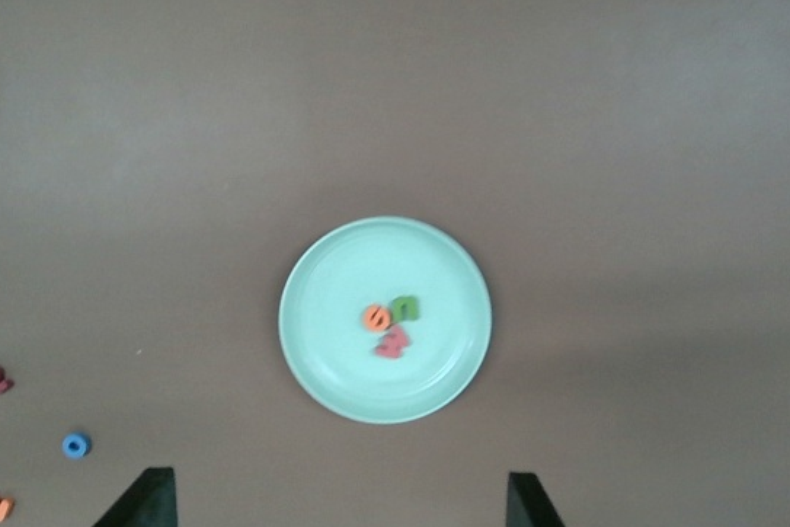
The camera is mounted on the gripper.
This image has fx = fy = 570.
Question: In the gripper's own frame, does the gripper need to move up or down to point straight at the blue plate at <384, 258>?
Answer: Up.

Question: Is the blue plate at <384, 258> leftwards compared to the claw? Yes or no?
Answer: No.

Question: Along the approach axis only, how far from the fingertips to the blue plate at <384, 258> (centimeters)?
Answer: Approximately 38.1cm.

